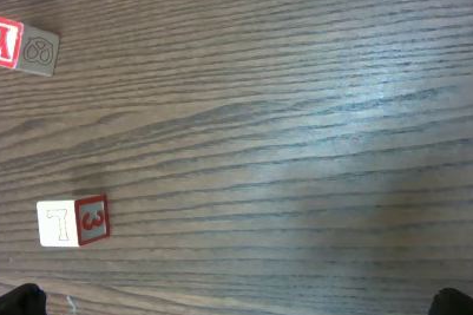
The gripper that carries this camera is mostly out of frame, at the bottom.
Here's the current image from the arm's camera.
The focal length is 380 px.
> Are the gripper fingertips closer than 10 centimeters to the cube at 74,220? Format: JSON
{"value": false}
